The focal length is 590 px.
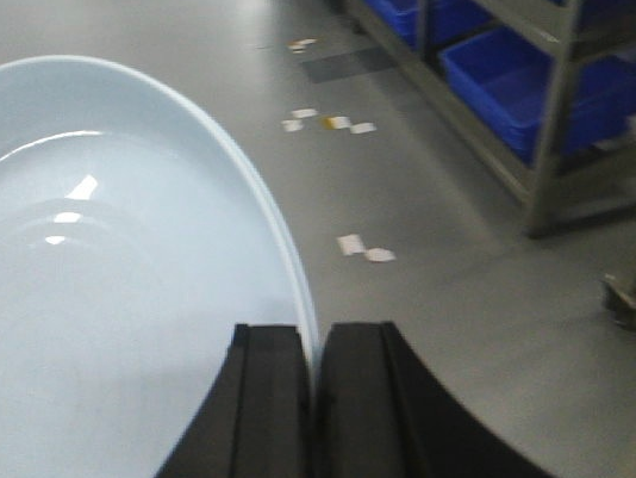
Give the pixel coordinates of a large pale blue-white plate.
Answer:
[87, 298]

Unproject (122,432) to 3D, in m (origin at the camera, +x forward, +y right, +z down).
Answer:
(0.168, -0.055, 0.054)

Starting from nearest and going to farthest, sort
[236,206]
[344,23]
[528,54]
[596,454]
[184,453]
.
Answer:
[184,453] < [236,206] < [596,454] < [528,54] < [344,23]

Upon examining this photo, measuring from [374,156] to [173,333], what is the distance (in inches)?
66.19

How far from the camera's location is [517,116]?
158.8cm

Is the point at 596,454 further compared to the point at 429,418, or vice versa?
the point at 596,454

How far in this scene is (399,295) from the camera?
1.435m

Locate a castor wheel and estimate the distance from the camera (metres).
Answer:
(628, 298), 1.263 metres

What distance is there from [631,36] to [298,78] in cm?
130.0

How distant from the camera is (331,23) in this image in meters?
2.505

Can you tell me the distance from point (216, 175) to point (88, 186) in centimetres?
4.6

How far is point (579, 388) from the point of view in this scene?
122.0 centimetres

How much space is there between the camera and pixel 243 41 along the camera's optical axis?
2495 millimetres

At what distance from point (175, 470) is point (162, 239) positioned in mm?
100

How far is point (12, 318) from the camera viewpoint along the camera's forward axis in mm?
180

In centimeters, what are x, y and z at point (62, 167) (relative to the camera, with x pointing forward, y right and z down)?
(18.4, -8.0, -2.2)

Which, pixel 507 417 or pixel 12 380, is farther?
pixel 507 417

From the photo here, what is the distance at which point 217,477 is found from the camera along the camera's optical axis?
0.260 ft

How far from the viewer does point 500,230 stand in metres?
1.533
